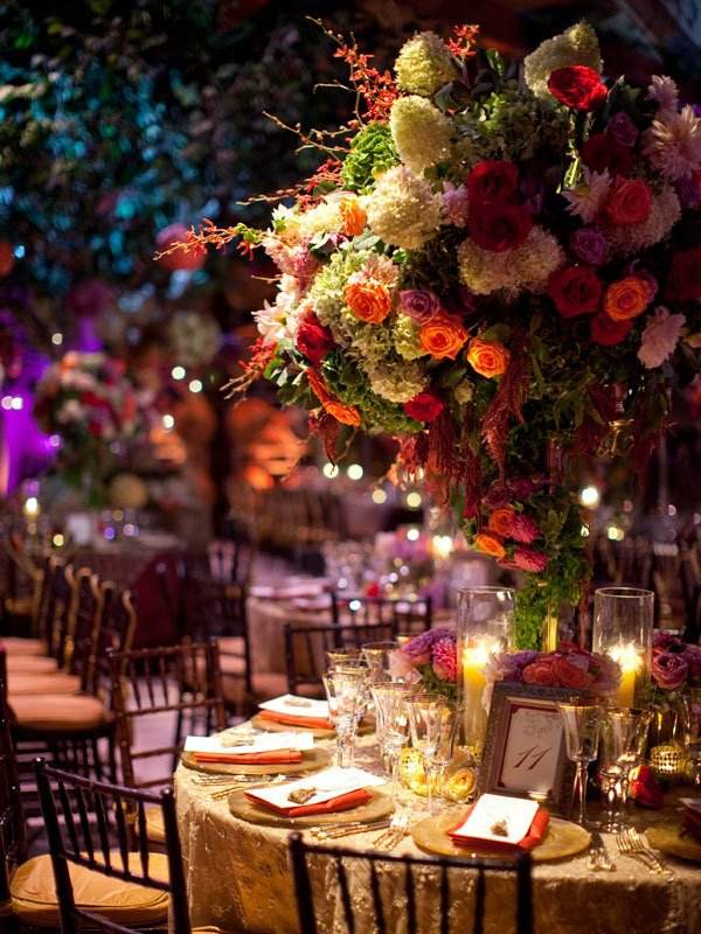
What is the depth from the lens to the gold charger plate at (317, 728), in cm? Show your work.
Edge pixels: (251, 720), (374, 731)
Actual span across the view ~ 34.6 cm
Apparent span = sqrt((374 - 251)**2 + (731 - 720)**2) = 123 px
Focal length ~ 1300 px
Distance from the camera = focal length * actual span / apparent span = 1300 * 34.6 / 123 = 365.7 cm
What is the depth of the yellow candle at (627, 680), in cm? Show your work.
Edge pixels: (623, 644), (630, 709)
Actual span across the view ~ 15.3 cm
Apparent span = sqrt((630 - 623)**2 + (709 - 644)**2) = 65 px
Distance from the camera = focal length * actual span / apparent span = 1300 * 15.3 / 65 = 306.0 cm
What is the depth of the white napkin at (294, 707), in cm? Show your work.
Edge pixels: (259, 704), (329, 714)
Actual span across the view ~ 20.2 cm
Apparent span = sqrt((329 - 259)**2 + (714 - 704)**2) = 71 px
Distance from the camera = focal length * actual span / apparent span = 1300 * 20.2 / 71 = 369.9 cm
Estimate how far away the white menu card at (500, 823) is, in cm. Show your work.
Edge pixels: (451, 834), (538, 803)
Actual span across the view ~ 19.0 cm
Apparent span = sqrt((538 - 451)**2 + (834 - 803)**2) = 92 px
Distance from the camera = focal length * actual span / apparent span = 1300 * 19.0 / 92 = 268.5 cm
